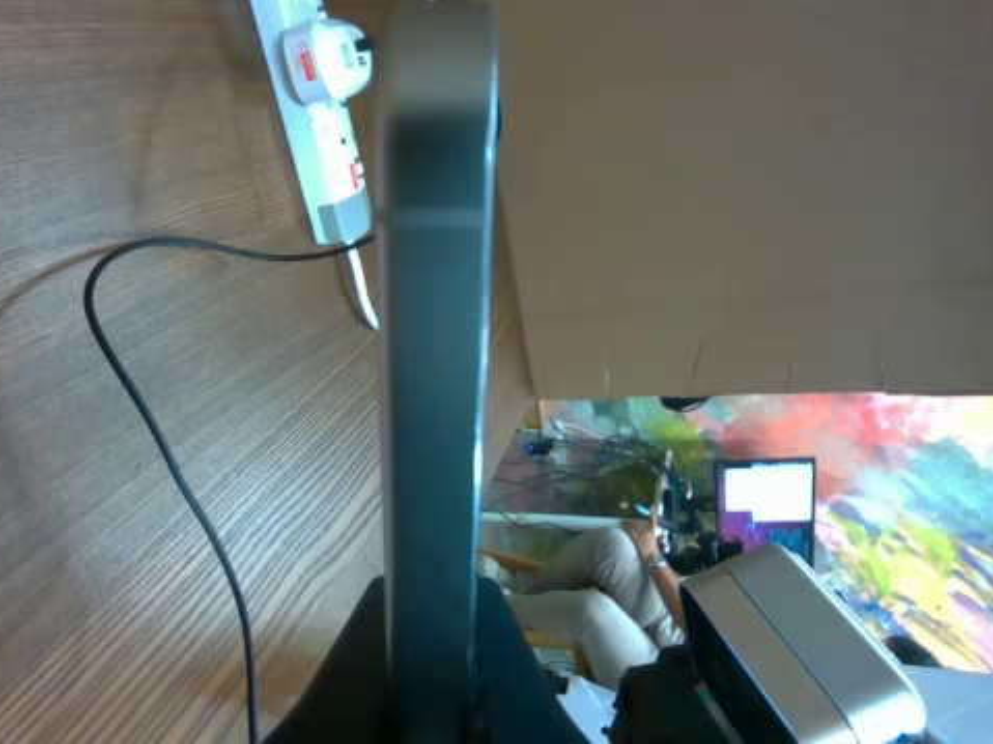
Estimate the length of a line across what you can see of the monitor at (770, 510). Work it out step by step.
Physical size ≈ 32.8 cm
Opposite edges: (718, 510), (813, 510)
Size in the image = 813 − 718 = 95 px
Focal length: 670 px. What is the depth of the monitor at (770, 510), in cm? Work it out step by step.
Depth = focal length × physical size ÷ size in the image = 670 × 32.8 ÷ 95 = 231.3 cm
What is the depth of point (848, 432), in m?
2.271
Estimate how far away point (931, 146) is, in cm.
68.2
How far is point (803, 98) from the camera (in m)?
0.698
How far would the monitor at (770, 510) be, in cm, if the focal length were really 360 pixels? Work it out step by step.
Depth = focal length × physical size ÷ size in the image = 360 × 32.8 ÷ 95 = 124.3 cm
